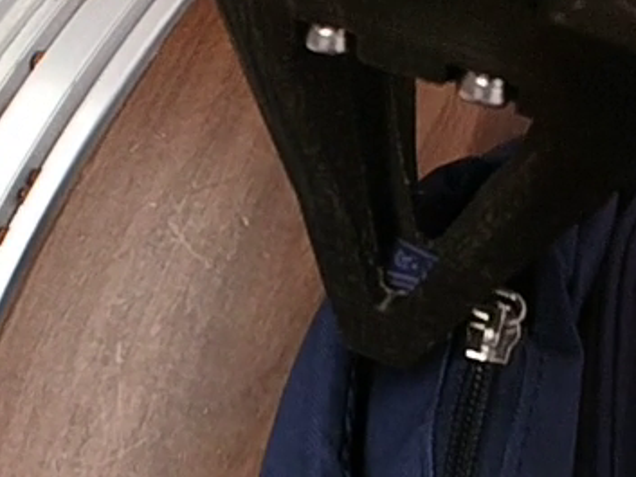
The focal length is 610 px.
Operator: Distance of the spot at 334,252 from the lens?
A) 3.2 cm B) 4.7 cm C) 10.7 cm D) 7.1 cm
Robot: C
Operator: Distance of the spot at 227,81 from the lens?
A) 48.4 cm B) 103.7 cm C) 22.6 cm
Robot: C
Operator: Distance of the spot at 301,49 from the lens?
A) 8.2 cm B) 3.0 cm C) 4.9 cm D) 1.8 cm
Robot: A
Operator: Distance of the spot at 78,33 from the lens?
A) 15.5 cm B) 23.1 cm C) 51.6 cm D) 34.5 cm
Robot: B
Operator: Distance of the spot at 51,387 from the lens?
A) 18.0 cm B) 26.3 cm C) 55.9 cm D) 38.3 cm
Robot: A
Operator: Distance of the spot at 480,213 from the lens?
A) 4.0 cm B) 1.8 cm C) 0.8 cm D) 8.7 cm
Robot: D
